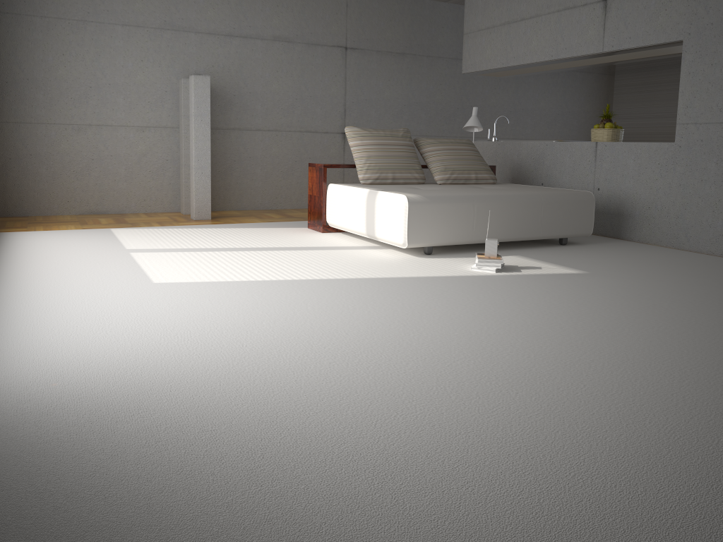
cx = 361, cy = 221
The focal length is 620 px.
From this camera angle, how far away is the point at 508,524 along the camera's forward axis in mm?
1527

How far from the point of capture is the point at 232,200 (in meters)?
8.47

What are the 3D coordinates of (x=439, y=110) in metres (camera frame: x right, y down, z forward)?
(1.23, -1.74, 9.83)

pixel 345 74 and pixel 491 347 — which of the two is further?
pixel 345 74

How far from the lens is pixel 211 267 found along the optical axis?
15.1ft

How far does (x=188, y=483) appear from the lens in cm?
168

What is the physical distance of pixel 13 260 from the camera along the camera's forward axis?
4.67 meters

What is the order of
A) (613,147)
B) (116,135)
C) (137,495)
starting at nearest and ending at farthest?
(137,495) < (613,147) < (116,135)

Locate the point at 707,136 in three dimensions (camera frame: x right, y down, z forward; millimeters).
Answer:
(3135, -767, 5661)

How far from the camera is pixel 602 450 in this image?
1.91 m

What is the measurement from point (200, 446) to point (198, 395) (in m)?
0.40

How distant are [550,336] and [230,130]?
20.3 feet

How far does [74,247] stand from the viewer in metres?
5.31

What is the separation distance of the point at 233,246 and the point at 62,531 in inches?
162

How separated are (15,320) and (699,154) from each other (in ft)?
18.4

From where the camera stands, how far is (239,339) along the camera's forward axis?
2.91 meters

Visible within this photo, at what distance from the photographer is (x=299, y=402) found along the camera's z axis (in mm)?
2217

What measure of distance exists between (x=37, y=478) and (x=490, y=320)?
2.27 m

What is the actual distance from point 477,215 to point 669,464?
3651 millimetres

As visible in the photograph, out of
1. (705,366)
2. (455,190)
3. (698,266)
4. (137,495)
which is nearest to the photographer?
(137,495)

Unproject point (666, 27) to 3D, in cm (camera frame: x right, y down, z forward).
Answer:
(293, -185, 598)

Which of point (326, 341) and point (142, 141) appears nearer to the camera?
point (326, 341)
